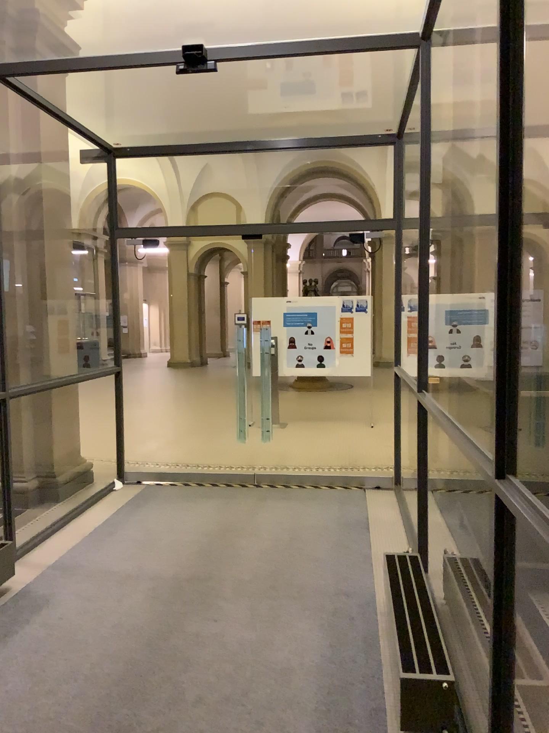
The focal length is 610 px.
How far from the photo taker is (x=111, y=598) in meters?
3.47

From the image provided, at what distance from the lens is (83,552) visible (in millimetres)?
4125

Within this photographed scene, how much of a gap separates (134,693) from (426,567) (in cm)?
153

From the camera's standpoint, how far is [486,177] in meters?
4.99

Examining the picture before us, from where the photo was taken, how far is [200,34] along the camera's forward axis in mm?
3553

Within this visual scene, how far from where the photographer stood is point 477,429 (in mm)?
2359

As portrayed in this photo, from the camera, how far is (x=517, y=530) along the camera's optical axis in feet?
5.73

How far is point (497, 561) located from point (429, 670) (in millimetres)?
797

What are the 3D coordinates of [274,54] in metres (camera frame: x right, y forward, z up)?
(0.01, 3.71, 1.85)

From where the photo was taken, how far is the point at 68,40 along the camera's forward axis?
11.7 ft

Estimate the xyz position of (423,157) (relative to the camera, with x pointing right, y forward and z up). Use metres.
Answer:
(0.88, 3.58, 1.18)

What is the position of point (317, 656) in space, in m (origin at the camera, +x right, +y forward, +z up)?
(0.21, 2.86, -1.40)

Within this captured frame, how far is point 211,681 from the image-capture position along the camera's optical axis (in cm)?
268

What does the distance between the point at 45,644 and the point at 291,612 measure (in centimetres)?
125

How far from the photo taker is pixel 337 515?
4.83 metres
